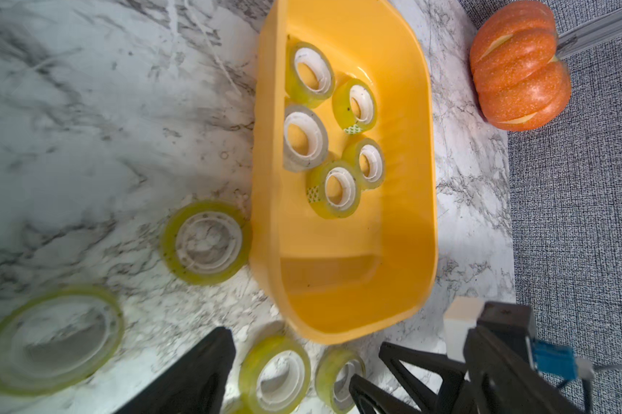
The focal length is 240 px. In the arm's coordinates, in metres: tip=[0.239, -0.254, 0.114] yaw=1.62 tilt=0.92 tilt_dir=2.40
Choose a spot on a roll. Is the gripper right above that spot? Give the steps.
Roll: pixel (207, 234)
Going straight down, the gripper lands at: (293, 315)
Gap right in the image ≈ -0.026 m
Gap up in the image ≈ 0.037 m
Image right, in the arm's axes = (cos(yaw), sin(yaw)) = (cos(1.62), sin(1.62)) = (-0.049, 0.999)
Image up, in the arm's axes = (-sin(yaw), cos(yaw)) = (-0.999, -0.049)
Move = gap right * image right + gap up * image up = -0.026 * (-0.049, 0.999) + 0.037 * (-0.999, -0.049) = (-0.036, -0.028) m
Goal = tip + move = (0.239, -0.254) + (-0.036, -0.028) = (0.203, -0.282) m
Distance to move = sqrt((-0.036)^2 + (-0.028)^2) = 0.046 m
Lined up (within 0.02 m)? 0.046 >= 0.02, so no
